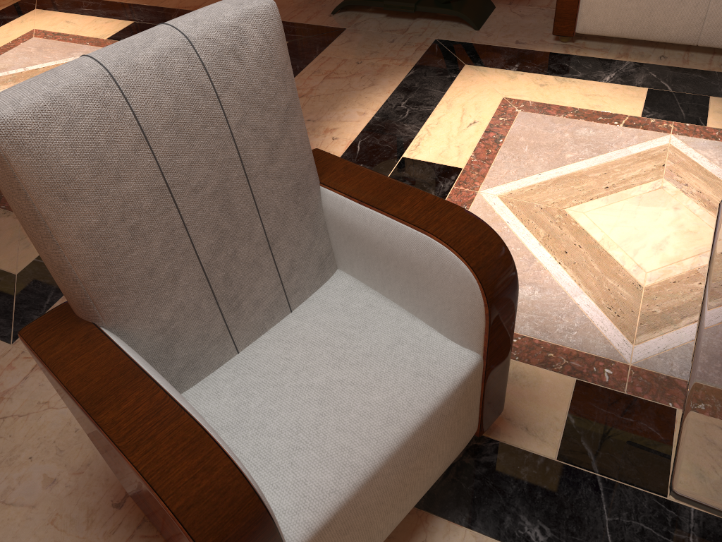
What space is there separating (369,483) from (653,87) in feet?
7.40

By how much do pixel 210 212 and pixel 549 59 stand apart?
2.27 meters

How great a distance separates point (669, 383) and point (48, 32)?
12.0ft

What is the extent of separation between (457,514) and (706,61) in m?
2.39

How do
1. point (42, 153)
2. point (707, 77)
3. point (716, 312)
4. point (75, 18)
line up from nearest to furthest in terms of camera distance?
point (42, 153)
point (716, 312)
point (707, 77)
point (75, 18)

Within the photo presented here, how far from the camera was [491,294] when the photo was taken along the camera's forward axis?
116 cm

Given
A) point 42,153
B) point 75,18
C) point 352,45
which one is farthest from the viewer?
point 75,18

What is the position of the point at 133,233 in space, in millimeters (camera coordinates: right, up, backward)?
(-375, 21, -1030)

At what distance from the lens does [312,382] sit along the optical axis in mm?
1188

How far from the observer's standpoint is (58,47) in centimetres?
345

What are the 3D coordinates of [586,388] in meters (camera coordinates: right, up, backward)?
(0.57, -0.36, -1.58)

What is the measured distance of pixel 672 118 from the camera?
246cm

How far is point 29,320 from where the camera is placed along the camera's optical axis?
75.2 inches

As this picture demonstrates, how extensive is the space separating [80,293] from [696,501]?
39.1 inches

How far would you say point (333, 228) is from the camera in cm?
137

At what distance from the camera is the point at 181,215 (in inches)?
42.3

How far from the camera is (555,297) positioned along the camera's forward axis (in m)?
1.82

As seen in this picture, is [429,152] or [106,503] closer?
[106,503]

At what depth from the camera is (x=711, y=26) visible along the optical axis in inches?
105

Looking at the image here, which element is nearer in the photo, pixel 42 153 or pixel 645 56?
pixel 42 153

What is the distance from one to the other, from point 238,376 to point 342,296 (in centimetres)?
29

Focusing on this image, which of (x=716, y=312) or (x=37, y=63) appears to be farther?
(x=37, y=63)

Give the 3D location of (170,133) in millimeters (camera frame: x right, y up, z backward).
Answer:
(-311, 184, -1020)
